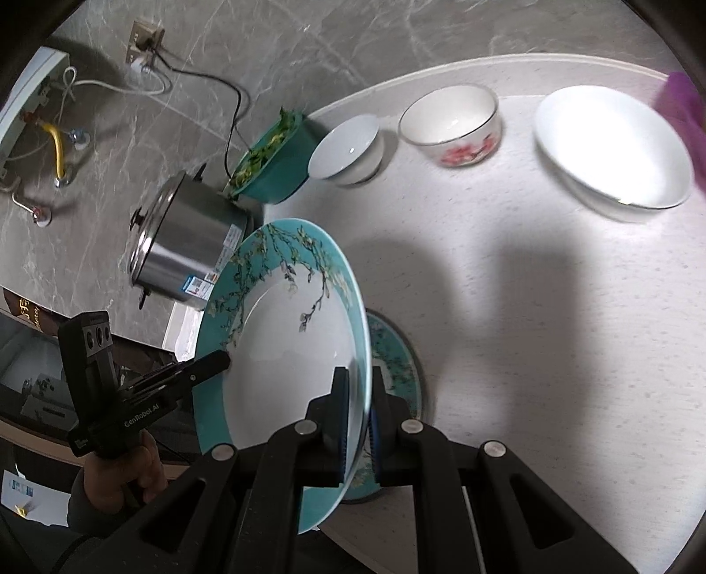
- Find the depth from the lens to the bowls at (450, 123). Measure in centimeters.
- Its depth is about 25.1 centimeters.
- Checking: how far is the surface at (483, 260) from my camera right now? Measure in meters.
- 0.190 meters or so.
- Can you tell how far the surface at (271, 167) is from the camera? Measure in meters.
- Close to 0.363 meters.
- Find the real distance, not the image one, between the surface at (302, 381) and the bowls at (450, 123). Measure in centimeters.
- Looks like 31.2 centimeters.
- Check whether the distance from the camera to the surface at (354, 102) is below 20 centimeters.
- no
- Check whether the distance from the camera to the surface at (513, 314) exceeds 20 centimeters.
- no
